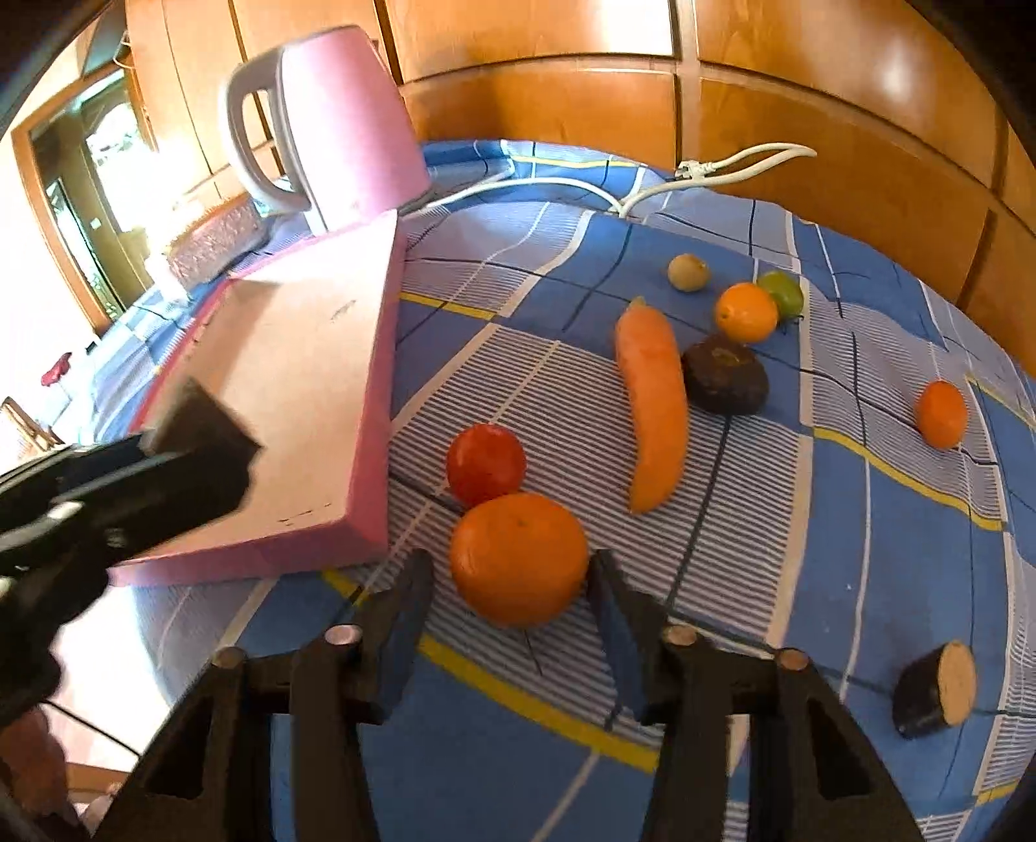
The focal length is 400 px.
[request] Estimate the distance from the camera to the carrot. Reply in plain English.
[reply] Around 159 mm.
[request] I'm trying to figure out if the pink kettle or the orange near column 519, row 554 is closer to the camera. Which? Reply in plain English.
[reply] The orange is closer.
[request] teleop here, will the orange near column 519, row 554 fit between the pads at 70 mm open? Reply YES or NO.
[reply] YES.
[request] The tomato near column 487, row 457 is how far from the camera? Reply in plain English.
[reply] About 134 mm.
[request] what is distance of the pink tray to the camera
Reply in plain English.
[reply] Depth: 231 mm.
